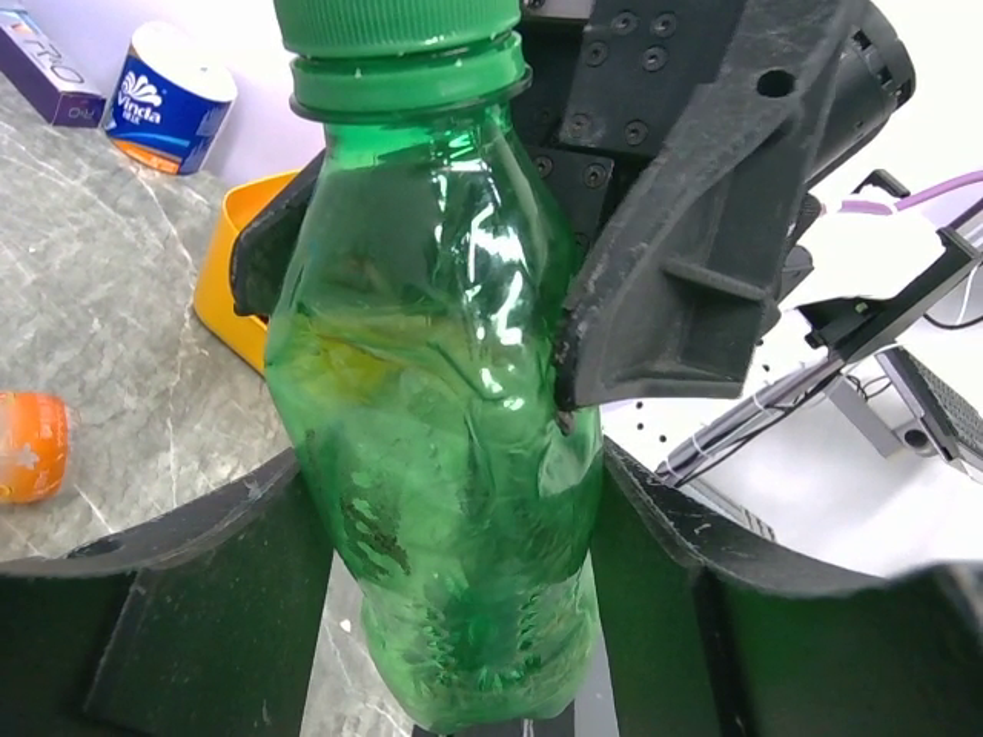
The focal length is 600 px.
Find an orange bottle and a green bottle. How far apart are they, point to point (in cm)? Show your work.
Orange bottle: pixel (36, 426), depth ≈ 33.5 cm
Green bottle: pixel (438, 257), depth ≈ 7.5 cm
Difference across the image ≈ 25.3 cm
Depth difference = 33.5 − 7.5 = 26.0 cm
Total distance = √(difference across the image² + depth difference²) = √(25.3² + 26.0²) = 36.3 cm
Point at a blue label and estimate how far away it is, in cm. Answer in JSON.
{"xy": [165, 126], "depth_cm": 61.8}
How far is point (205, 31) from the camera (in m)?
0.670
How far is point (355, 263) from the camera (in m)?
0.079
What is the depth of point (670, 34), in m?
0.143
